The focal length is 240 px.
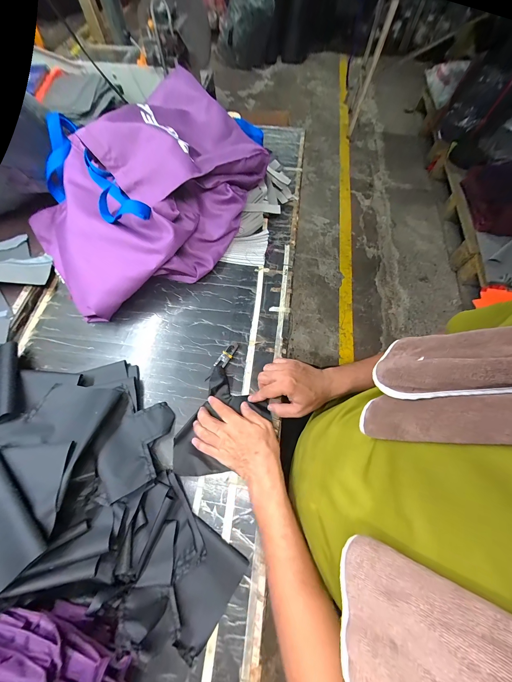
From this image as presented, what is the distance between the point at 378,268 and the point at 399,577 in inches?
63.81

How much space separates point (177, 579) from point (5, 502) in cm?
26.9

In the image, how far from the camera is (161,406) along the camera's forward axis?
475 mm

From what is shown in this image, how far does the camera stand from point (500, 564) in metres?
0.15

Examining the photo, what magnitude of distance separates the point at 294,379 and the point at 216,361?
0.574 feet

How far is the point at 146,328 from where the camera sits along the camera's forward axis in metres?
0.55

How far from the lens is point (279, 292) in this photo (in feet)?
1.92

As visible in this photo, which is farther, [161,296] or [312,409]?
[161,296]

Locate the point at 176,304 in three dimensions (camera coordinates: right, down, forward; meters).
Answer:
(-0.190, -0.088, 0.577)

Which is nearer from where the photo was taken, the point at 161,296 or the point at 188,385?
the point at 188,385

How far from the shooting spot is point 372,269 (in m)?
1.52

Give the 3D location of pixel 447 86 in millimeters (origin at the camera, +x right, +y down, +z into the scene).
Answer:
(1186, -1574, 1498)

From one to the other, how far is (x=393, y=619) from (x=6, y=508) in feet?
1.51

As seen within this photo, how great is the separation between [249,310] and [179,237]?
22.0cm

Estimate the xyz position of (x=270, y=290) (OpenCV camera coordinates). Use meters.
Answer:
(0.036, -0.121, 0.585)

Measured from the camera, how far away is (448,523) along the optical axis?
18.4cm

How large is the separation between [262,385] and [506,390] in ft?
1.10

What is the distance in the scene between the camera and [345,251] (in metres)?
1.57

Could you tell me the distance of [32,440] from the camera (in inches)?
15.73

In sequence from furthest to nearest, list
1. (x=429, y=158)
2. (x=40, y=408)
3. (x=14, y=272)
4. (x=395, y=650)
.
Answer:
(x=429, y=158) > (x=14, y=272) > (x=40, y=408) > (x=395, y=650)

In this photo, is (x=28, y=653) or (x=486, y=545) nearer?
(x=486, y=545)

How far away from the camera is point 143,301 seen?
57.8cm

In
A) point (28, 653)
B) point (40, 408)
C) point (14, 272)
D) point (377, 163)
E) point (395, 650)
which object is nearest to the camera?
point (395, 650)
